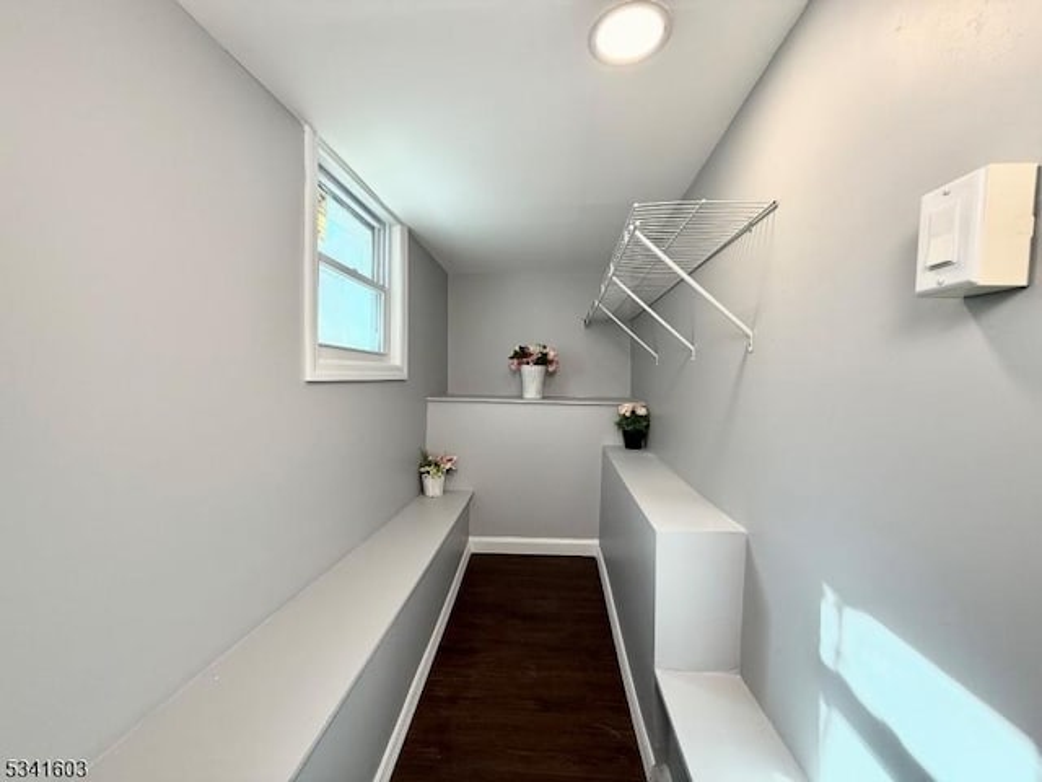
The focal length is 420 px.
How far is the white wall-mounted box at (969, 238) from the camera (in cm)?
51.6
